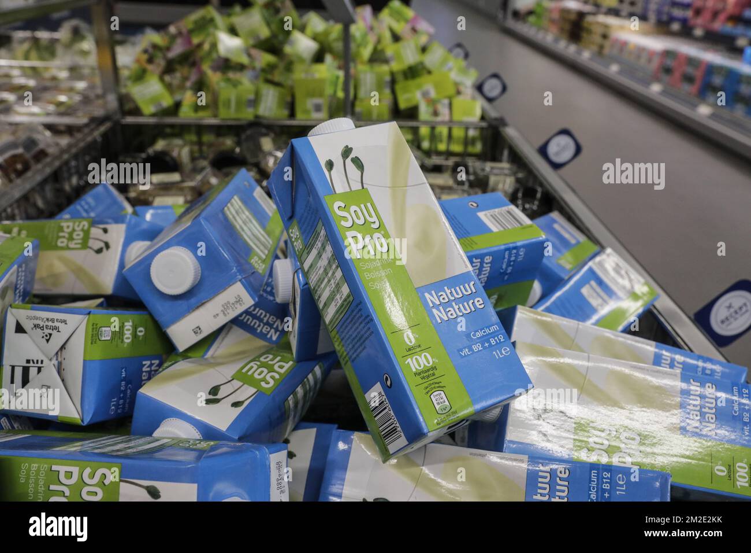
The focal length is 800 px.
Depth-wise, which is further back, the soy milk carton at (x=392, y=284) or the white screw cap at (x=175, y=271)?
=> white screw cap
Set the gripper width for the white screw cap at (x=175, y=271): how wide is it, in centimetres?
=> 3.2
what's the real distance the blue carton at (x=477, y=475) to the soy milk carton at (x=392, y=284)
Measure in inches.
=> 4.6
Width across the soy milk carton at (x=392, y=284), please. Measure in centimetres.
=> 8.6
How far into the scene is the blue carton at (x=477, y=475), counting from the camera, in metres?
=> 0.445
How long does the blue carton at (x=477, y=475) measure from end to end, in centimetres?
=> 18.9
